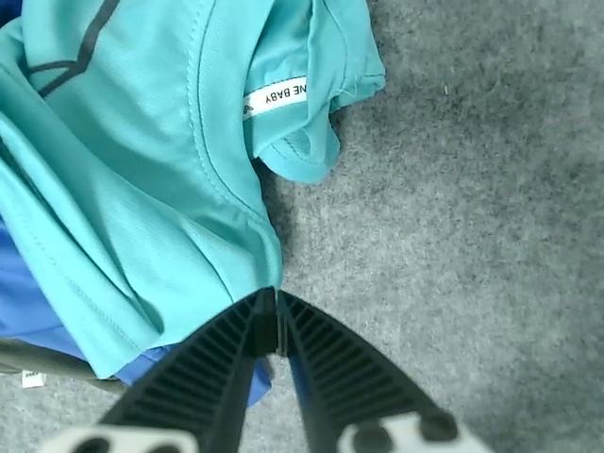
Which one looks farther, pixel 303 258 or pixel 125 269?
pixel 303 258

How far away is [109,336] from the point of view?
0.174 metres

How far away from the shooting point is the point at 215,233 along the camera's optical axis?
0.181m

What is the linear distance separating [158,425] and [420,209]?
6.60 inches

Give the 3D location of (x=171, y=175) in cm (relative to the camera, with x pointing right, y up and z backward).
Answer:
(-5.3, 2.1, -17.6)

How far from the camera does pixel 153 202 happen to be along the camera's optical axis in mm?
165

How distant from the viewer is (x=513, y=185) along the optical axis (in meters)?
0.208

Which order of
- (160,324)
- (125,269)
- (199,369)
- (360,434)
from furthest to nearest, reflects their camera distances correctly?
(160,324) → (125,269) → (199,369) → (360,434)

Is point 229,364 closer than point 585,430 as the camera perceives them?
Yes

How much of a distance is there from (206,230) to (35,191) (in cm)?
6.2

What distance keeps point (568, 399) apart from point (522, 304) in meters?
0.059

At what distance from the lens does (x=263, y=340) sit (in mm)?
117

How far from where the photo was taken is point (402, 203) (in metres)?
0.215

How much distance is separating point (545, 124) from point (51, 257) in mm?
217

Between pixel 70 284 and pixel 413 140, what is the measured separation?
0.532 ft

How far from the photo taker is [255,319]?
0.374ft

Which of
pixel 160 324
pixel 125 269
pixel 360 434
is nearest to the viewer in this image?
pixel 360 434

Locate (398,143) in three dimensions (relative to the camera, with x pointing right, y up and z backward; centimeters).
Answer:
(4.8, 4.1, -21.0)

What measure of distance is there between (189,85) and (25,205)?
7.2 centimetres

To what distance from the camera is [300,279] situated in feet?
0.746

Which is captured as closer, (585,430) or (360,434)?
(360,434)

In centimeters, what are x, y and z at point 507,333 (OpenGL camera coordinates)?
(10.7, -5.5, -22.1)

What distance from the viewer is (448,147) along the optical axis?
20.7 cm
